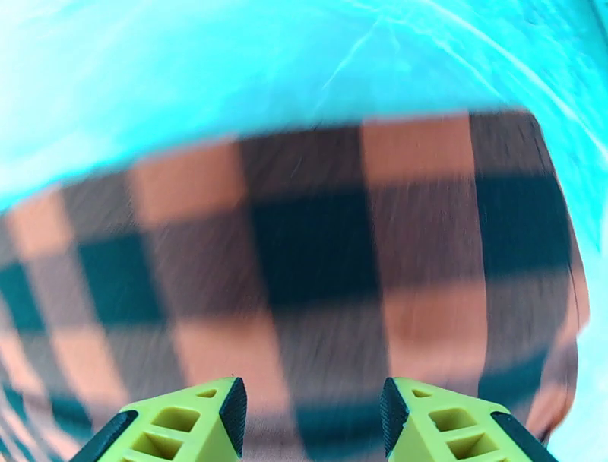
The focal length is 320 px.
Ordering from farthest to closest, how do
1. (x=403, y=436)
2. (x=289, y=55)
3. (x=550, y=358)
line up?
(x=550, y=358) → (x=289, y=55) → (x=403, y=436)

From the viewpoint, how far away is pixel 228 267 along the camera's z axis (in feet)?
0.352

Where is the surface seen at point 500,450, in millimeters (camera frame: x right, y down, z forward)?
(40, 47, 46)

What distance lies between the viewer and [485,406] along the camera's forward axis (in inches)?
2.51

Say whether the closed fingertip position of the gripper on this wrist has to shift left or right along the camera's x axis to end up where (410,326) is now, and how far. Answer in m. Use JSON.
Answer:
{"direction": "right", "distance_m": 0.034}

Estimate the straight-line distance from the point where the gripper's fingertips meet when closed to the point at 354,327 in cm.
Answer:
3.0

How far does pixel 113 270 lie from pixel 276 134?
81 mm

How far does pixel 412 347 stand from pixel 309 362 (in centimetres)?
4.0

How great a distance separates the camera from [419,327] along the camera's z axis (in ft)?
0.373

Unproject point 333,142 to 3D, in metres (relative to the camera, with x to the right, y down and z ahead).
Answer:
(0.007, -0.029, 0.101)

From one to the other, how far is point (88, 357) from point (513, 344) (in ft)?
0.656

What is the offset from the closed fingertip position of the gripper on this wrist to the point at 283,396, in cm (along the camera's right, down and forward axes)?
(-1.4, 1.7, 2.8)

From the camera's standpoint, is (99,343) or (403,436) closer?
(403,436)

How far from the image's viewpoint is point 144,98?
9.6 cm

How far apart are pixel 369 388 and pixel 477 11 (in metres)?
0.163

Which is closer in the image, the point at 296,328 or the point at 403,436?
the point at 403,436

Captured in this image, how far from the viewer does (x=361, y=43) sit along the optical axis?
0.312 ft

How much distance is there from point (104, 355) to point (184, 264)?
67 millimetres

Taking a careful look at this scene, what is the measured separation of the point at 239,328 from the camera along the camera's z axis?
11.1 cm

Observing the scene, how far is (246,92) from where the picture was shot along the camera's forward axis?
97 mm

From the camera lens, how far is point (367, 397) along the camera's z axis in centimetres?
11.9

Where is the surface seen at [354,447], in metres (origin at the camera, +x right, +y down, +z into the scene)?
(0.020, 0.102, 0.125)

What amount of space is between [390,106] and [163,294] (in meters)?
0.105

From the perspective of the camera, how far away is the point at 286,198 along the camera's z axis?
104 millimetres

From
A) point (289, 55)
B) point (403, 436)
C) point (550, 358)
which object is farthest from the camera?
point (550, 358)

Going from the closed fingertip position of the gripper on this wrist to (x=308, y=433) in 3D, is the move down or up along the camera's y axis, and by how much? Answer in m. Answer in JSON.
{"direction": "down", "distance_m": 0.041}
